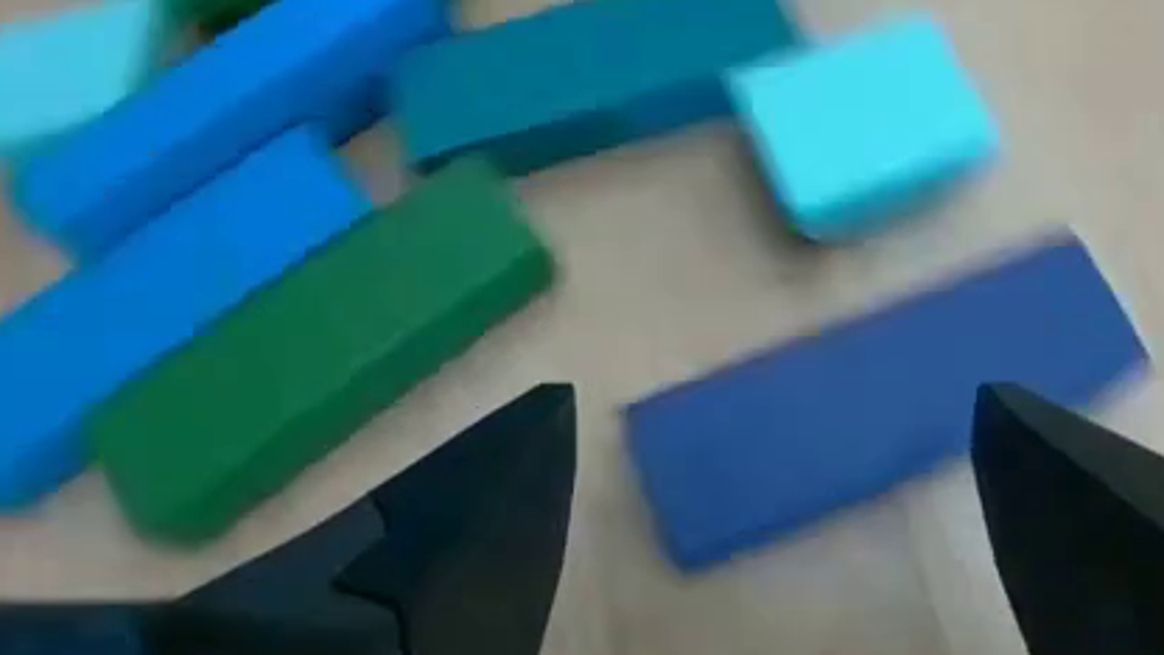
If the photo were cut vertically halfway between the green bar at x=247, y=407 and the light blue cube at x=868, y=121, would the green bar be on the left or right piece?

Left.

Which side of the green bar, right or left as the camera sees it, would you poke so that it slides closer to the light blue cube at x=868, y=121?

Left.

